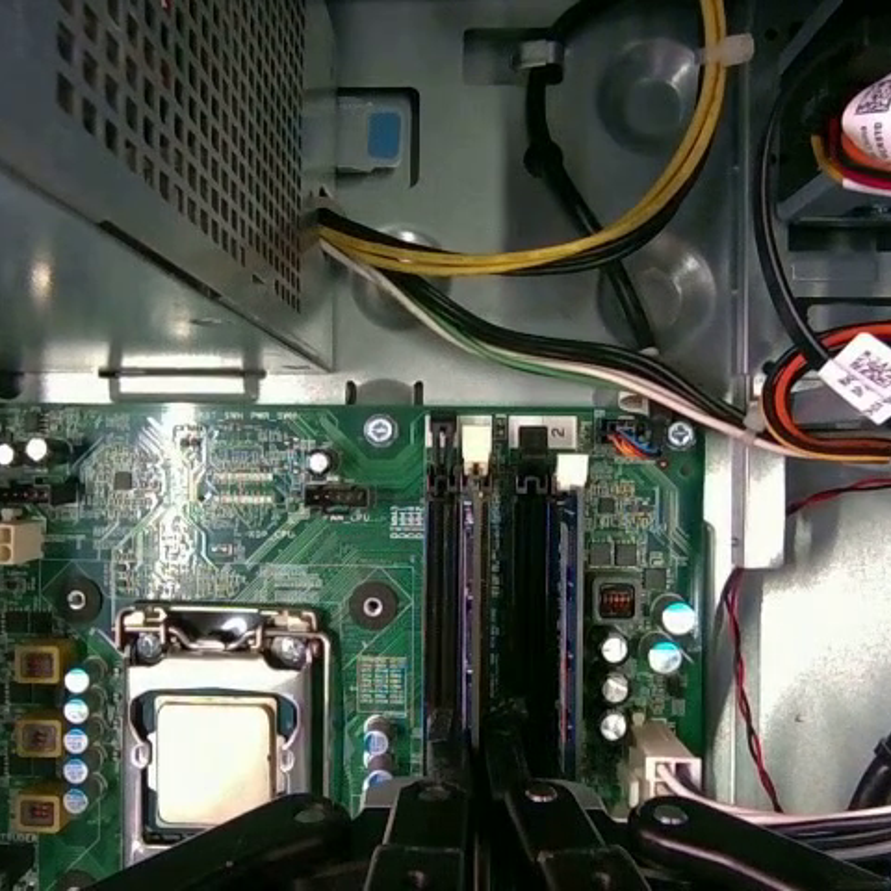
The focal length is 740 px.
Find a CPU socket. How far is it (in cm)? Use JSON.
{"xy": [227, 682], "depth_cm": 17.7}
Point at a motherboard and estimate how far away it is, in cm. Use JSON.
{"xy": [127, 622], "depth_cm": 18.1}
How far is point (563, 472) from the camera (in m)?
0.17
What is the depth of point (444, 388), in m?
0.19
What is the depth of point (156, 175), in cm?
8.1
